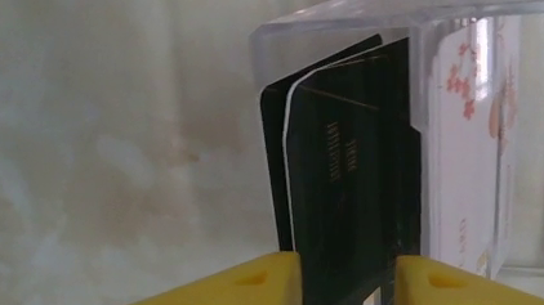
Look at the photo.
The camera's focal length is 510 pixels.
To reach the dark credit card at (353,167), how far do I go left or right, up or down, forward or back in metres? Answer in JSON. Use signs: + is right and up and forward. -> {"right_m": 0.001, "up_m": 0.008, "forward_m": 0.025}
